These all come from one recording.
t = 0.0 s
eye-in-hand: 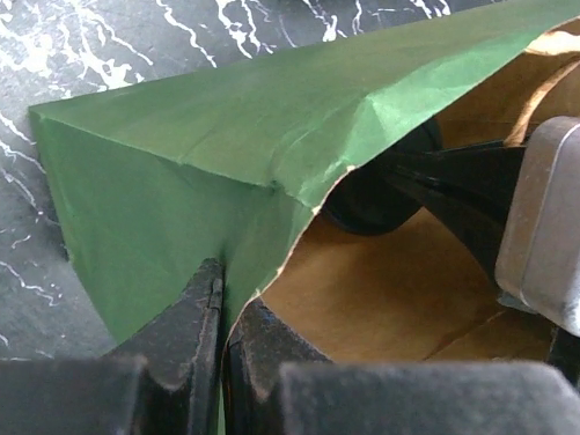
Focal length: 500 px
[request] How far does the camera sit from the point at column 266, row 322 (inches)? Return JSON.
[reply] {"estimate_in": 3.7}
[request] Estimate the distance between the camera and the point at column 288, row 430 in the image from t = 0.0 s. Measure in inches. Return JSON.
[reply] {"estimate_in": 1.3}
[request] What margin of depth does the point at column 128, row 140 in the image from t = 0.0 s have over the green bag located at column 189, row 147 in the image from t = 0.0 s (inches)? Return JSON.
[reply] {"estimate_in": 1.0}
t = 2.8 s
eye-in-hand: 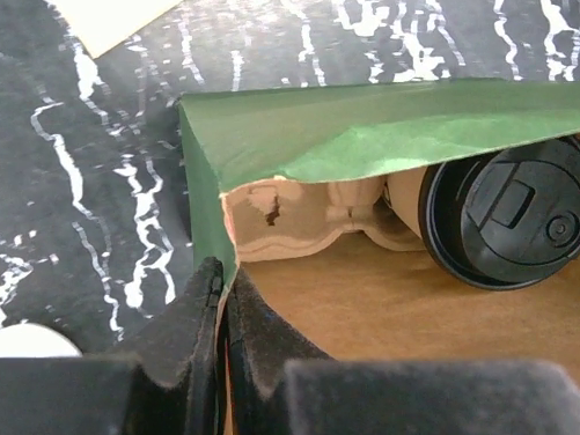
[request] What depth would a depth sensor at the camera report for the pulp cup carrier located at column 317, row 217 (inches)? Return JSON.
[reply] {"estimate_in": 11.8}
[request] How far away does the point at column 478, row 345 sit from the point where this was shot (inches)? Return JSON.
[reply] {"estimate_in": 8.0}
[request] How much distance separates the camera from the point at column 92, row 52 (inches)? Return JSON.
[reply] {"estimate_in": 12.2}
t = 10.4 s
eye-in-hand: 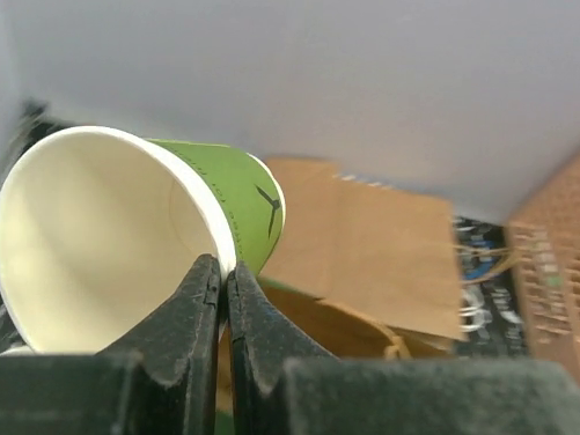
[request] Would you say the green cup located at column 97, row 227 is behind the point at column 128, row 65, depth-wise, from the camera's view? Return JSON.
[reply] {"estimate": false}
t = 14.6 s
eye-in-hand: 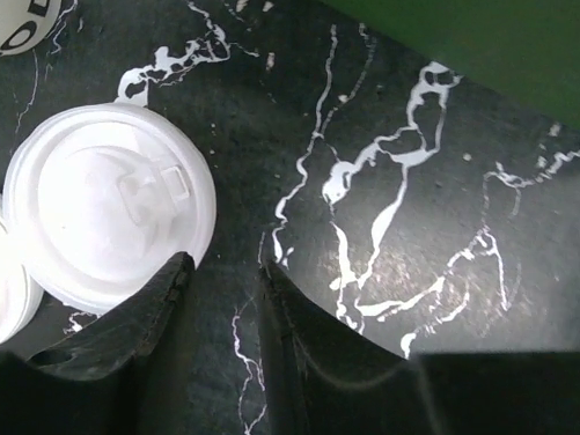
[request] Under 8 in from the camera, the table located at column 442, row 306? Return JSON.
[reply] {"estimate": false}
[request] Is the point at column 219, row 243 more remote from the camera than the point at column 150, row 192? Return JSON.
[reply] {"estimate": true}
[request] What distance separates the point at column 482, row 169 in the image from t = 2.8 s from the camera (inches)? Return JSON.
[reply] {"estimate_in": 7.5}
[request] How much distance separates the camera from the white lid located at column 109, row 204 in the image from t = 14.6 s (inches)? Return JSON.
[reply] {"estimate_in": 8.4}
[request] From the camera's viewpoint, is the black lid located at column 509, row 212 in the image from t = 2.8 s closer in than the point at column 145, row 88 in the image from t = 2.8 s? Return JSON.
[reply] {"estimate": true}
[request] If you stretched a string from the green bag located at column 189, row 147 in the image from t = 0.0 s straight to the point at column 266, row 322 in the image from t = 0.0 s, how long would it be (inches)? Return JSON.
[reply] {"estimate_in": 2.6}
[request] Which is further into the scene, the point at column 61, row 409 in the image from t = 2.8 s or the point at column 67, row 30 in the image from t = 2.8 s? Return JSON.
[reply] {"estimate": "point at column 67, row 30 in the image from t = 2.8 s"}
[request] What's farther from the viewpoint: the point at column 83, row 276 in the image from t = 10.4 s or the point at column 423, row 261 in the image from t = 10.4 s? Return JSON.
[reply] {"estimate": "point at column 423, row 261 in the image from t = 10.4 s"}
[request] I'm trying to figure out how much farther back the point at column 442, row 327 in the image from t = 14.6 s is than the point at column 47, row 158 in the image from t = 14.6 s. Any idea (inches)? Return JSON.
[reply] {"estimate_in": 1.8}
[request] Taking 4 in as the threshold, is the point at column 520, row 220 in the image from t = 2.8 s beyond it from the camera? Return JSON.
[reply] {"estimate": true}
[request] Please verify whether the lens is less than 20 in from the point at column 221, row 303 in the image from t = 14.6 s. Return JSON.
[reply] {"estimate": true}
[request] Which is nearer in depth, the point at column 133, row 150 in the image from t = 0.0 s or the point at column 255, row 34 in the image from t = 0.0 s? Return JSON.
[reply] {"estimate": "point at column 133, row 150 in the image from t = 0.0 s"}
